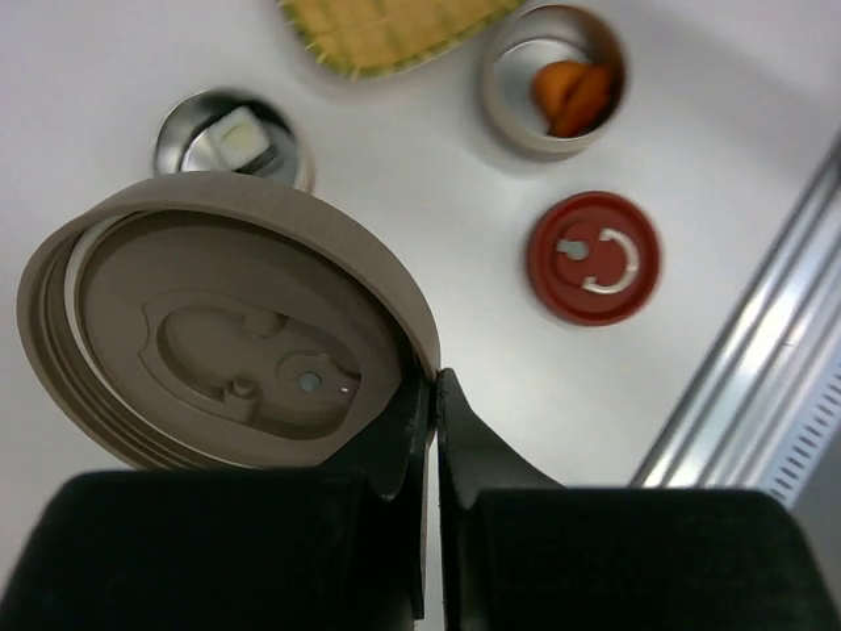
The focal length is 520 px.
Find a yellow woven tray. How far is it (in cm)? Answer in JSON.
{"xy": [363, 38], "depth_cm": 42.3}
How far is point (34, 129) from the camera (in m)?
0.416
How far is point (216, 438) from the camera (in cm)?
16.9
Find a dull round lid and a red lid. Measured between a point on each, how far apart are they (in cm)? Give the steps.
Dull round lid: pixel (214, 318), depth ≈ 14.1 cm
Red lid: pixel (594, 250), depth ≈ 43.2 cm
Difference in the image plane ≈ 20.8 cm
Depth difference = 43.2 − 14.1 = 29.1 cm
Distance = √(difference in the image plane² + depth difference²) = √(20.8² + 29.1²) = 35.8 cm
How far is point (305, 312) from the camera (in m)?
0.133
